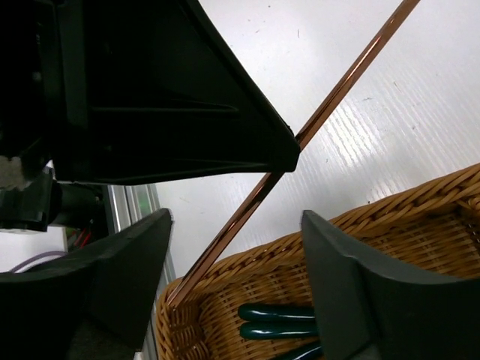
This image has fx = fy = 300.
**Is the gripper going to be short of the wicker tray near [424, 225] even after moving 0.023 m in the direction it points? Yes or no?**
yes

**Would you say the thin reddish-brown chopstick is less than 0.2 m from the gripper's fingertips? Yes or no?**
yes

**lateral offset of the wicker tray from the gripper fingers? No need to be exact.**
That's 0.14 m to the right.

